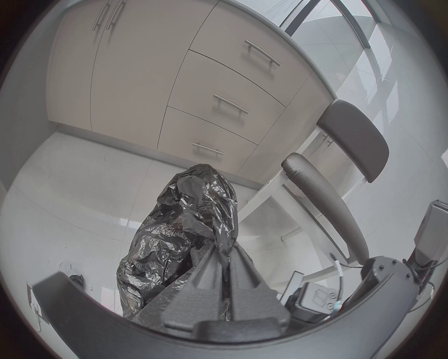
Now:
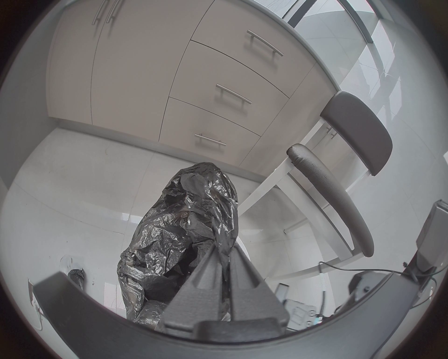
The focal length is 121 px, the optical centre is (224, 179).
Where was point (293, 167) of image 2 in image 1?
[287, 179]
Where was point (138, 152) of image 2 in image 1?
[136, 159]
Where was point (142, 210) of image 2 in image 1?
[140, 217]
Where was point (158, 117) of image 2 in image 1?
[156, 126]
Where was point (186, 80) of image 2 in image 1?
[184, 89]
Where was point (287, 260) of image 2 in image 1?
[285, 267]
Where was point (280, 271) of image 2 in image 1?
[277, 277]
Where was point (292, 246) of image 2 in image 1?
[289, 253]
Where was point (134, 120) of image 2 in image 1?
[133, 128]
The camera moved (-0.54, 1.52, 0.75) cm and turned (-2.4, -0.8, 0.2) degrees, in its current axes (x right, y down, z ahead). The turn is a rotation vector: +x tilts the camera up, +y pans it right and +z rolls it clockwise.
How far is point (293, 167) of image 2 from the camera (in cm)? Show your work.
In image 1: (287, 179)
Lens distortion: too large to triangulate
Estimated depth ≈ 24.2 cm
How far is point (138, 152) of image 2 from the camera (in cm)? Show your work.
In image 1: (136, 159)
Lens distortion: too large to triangulate
Estimated depth ≈ 55.0 cm
